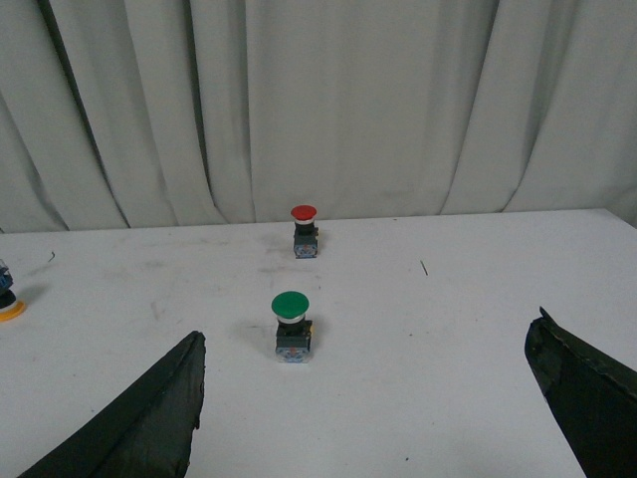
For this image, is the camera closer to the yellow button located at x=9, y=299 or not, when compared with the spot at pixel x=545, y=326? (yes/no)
no
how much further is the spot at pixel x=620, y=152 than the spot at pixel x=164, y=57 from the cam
4.7 in
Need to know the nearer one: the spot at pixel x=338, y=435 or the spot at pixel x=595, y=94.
the spot at pixel x=338, y=435
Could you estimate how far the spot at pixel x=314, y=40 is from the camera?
20.9 in
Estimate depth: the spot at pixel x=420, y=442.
13.8 in
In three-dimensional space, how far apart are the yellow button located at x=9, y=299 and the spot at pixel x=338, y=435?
18.0 in
